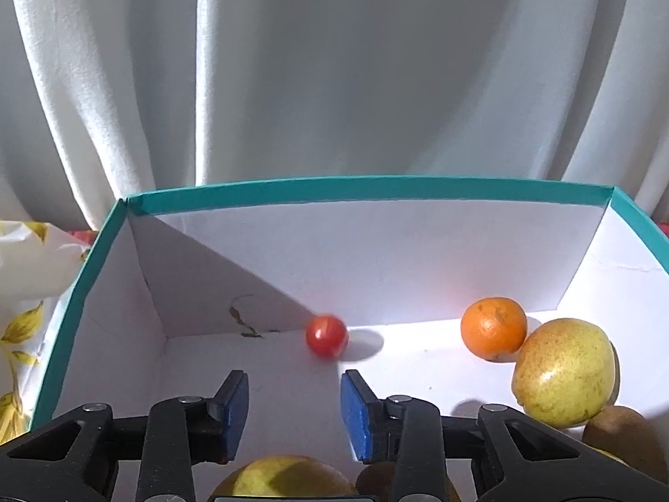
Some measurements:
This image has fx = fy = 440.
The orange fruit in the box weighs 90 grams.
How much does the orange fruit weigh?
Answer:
The orange fruit weighs 90 grams.
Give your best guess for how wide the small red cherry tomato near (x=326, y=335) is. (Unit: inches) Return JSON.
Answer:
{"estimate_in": 1.0}
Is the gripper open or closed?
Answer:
The gripper is open.
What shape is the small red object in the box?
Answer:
The small red object is round.
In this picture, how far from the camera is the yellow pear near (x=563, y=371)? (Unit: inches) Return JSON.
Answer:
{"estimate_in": 7.4}
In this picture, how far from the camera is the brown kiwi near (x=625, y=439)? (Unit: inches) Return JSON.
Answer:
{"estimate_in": 6.4}
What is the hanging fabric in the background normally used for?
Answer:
Covering a window
